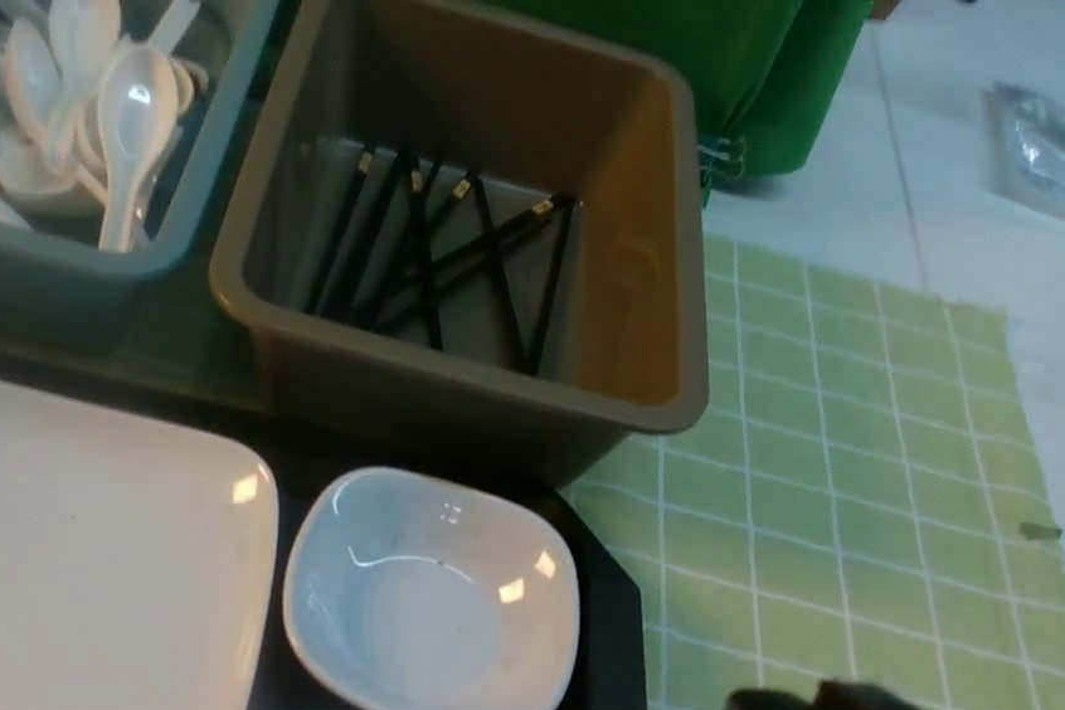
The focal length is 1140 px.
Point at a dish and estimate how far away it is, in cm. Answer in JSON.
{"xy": [428, 608], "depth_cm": 50.1}
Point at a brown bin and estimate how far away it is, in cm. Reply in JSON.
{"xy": [546, 108], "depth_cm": 67.7}
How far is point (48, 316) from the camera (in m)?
0.533
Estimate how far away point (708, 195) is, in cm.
75.7
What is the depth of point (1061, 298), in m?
0.778
